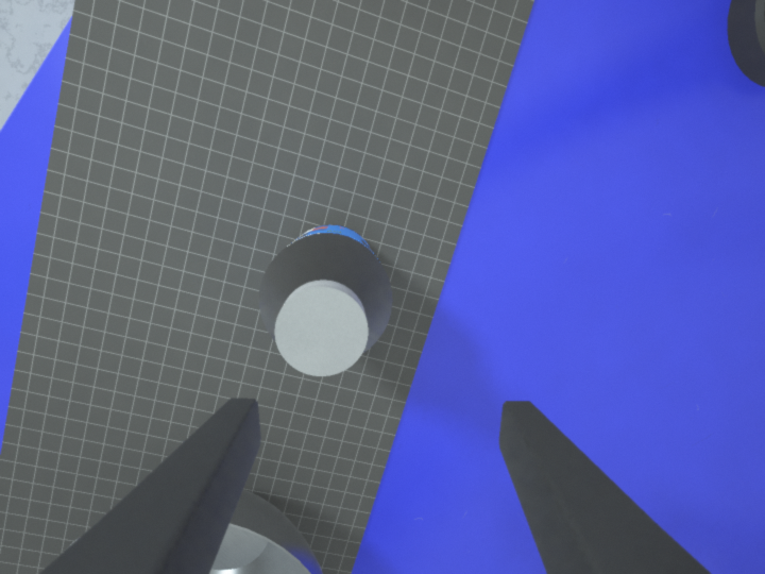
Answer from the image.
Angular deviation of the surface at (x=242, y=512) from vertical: 12 degrees
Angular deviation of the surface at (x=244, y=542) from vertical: 90 degrees
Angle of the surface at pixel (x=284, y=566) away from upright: 38 degrees
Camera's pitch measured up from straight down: 12 degrees
